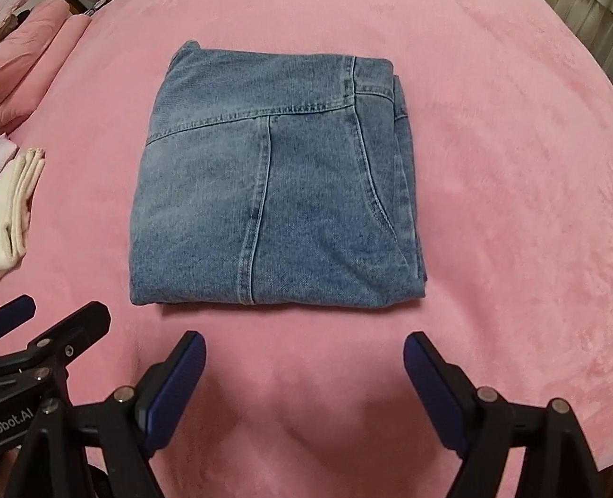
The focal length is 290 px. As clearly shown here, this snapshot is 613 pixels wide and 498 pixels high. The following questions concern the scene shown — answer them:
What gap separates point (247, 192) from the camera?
0.255 metres

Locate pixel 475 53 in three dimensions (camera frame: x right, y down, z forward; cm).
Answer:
(20.9, -24.3, 25.3)

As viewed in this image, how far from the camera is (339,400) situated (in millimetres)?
212

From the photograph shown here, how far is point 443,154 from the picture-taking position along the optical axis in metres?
0.239

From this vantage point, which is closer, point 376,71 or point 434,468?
point 434,468

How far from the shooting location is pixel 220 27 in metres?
0.385

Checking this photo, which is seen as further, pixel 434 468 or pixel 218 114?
pixel 218 114

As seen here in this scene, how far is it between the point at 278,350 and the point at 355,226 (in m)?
0.122

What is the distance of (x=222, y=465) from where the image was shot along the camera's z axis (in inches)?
8.59

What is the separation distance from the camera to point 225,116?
27.8cm

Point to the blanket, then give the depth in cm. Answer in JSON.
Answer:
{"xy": [515, 166], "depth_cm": 21.7}

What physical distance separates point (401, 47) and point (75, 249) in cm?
52.8

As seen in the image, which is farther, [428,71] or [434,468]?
[428,71]

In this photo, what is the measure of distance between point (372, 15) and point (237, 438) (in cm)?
53.9

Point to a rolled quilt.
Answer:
(15, 68)

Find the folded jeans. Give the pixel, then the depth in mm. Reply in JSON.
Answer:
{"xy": [275, 185], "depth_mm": 255}

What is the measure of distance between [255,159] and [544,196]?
11.08 inches

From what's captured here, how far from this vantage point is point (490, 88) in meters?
0.239

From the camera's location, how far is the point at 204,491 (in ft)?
0.699

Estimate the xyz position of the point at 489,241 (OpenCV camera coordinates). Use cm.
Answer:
(15.6, -0.7, 21.2)
